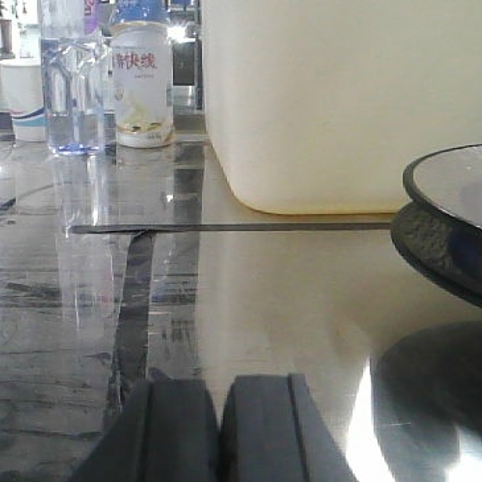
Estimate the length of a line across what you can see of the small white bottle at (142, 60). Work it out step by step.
Actual size ≈ 6.1 cm
Opposite edges: (111, 61), (170, 60)
Size in the image = √((170 − 111)² + (61 − 60)²) = 59 px
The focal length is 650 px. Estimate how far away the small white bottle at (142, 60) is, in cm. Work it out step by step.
Distance = focal length × actual size ÷ size in the image = 650 × 6.1 ÷ 59 = 67.2 cm
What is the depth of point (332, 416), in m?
0.26
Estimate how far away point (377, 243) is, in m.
0.44
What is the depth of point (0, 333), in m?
0.32
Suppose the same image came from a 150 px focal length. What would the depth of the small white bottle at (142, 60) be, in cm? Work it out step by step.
Distance = focal length × actual size ÷ size in the image = 150 × 6.1 ÷ 59 = 15.5 cm
